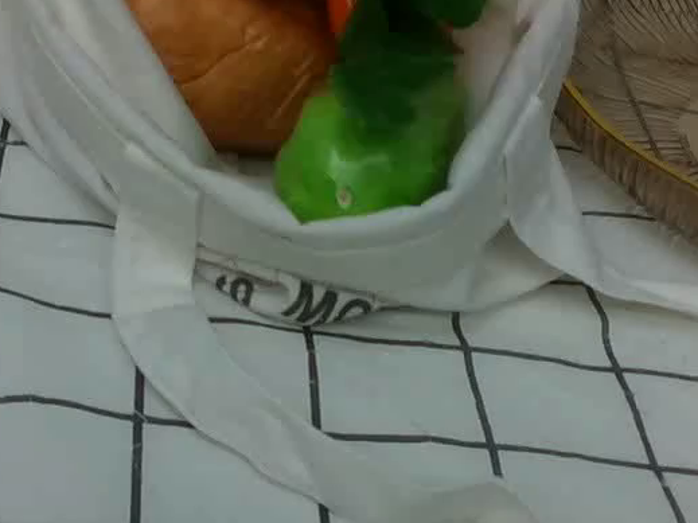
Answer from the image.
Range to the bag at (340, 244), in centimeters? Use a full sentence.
The range from the camera to the bag at (340, 244) is 31.4 centimeters.
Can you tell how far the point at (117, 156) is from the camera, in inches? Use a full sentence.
Relative to the camera, the point at (117, 156) sits at a depth of 12.8 inches.
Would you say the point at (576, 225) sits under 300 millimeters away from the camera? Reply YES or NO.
NO
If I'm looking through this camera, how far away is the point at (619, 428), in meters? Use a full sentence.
The depth of the point at (619, 428) is 0.343 meters.
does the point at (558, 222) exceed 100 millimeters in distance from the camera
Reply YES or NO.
YES
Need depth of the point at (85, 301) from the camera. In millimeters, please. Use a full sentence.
The point at (85, 301) lies at roughly 333 millimeters from the camera.
